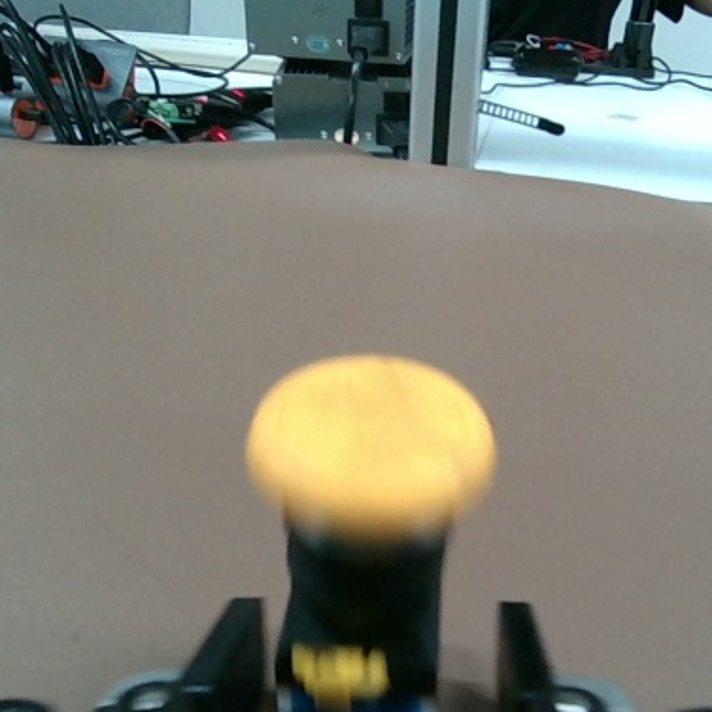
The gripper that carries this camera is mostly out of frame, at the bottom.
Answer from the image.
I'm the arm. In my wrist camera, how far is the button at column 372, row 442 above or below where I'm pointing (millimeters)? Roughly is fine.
60 millimetres up
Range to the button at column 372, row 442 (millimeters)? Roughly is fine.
113 millimetres
